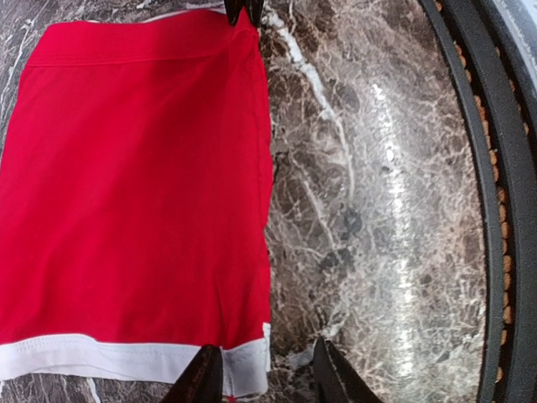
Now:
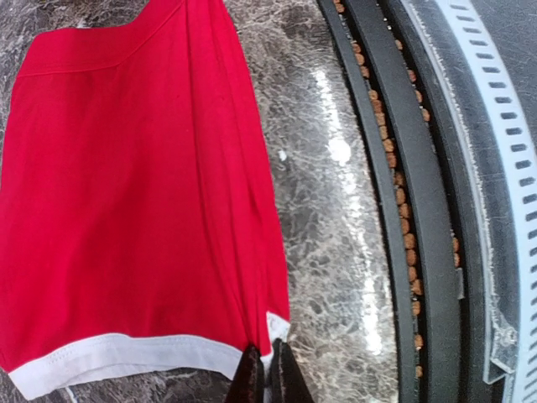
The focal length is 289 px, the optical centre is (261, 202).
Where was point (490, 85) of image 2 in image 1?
out of view
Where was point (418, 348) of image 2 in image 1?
[496, 381]
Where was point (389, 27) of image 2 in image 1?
[488, 32]
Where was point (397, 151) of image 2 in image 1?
[501, 164]
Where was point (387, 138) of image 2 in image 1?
[490, 149]
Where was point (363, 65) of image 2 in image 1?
[465, 68]
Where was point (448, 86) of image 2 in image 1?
out of view
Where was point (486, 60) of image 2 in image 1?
out of view
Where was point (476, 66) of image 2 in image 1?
out of view
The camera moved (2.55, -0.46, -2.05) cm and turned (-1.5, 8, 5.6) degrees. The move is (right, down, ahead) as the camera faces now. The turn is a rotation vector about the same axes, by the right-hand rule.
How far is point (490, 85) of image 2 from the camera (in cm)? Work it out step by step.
Same point in image 1: out of view, so can't triangulate
Depth by eye: about 13.3 cm
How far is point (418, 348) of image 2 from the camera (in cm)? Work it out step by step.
Same point in image 1: (496, 381)
Lens distortion: too large to triangulate
Depth by eye: about 12.6 cm
